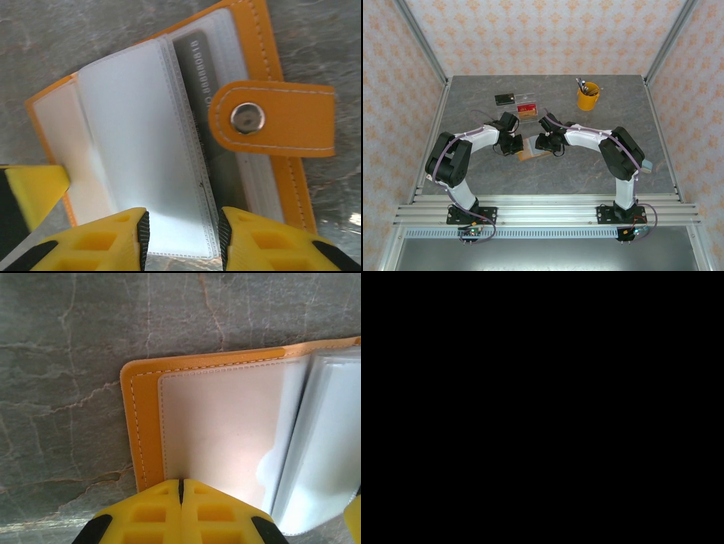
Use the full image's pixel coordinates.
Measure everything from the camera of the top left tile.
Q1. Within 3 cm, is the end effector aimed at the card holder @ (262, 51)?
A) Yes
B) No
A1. B

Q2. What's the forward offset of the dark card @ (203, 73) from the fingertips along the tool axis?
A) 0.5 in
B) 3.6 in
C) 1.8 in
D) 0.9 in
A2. D

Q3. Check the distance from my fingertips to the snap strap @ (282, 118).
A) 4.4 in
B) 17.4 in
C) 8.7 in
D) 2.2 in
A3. D

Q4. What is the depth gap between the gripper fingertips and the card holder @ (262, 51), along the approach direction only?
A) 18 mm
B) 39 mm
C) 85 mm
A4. A

